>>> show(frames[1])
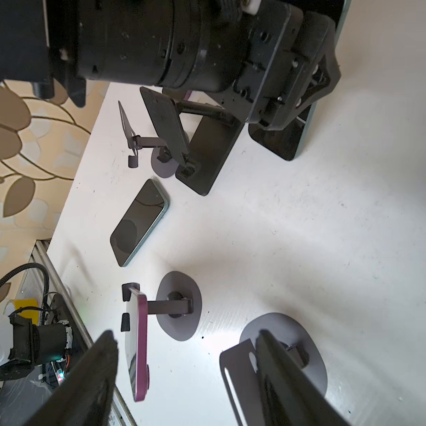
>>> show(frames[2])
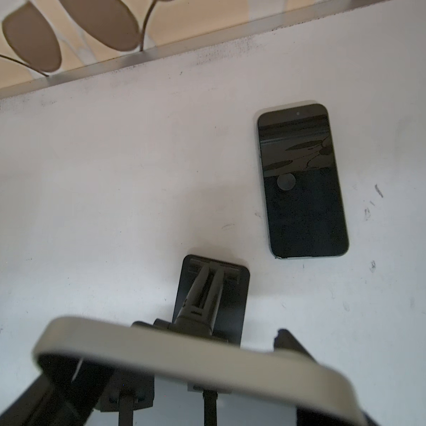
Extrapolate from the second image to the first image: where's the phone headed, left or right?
Left.

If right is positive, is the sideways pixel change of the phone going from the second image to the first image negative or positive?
Negative.

